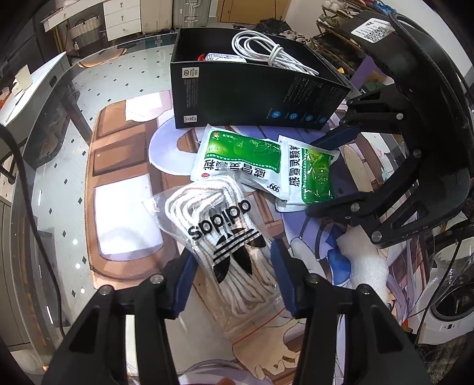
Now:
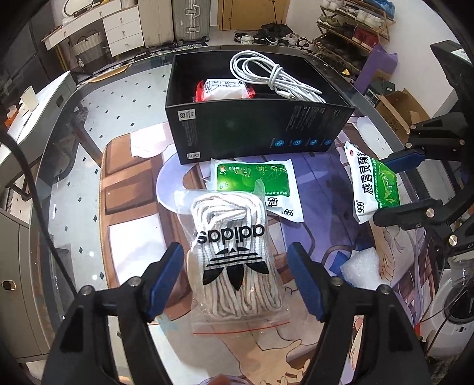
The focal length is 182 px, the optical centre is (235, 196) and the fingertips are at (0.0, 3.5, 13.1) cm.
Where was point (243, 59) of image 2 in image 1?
[245, 37]
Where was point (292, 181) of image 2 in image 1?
[284, 158]
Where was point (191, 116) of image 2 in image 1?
[195, 74]
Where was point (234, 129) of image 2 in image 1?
[234, 94]
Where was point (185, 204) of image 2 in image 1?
[178, 166]
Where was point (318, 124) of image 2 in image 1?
[314, 99]
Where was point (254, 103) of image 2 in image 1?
[256, 68]
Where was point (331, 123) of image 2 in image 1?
[327, 100]
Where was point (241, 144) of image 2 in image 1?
[239, 110]
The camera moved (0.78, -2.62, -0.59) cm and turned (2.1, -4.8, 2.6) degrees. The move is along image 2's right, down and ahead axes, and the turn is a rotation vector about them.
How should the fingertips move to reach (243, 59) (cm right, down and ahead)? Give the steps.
Same point in image 1: (245, 37)
Lens distortion: too large to triangulate
Depth by eye ≈ 17.2 cm
Right of the camera ≈ 0.9 cm
Down from the camera ≈ -16.5 cm
From the fingertips = (right, down, depth) − fingertips = (0.9, -16.5, 17.2) − (0.0, 3.5, 13.1) = (0.9, -20.0, 4.1) cm
Is that point where the fingertips would close? no
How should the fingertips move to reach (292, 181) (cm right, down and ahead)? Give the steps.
Same point in image 1: (284, 158)
Lens distortion: too large to triangulate
Depth by eye ≈ 17.0 cm
Right of the camera ≈ 5.5 cm
Down from the camera ≈ -1.5 cm
From the fingertips = (right, down, depth) − fingertips = (5.5, -1.5, 17.0) − (0.0, 3.5, 13.1) = (5.5, -5.0, 3.9) cm
Is that point where the fingertips would close? no
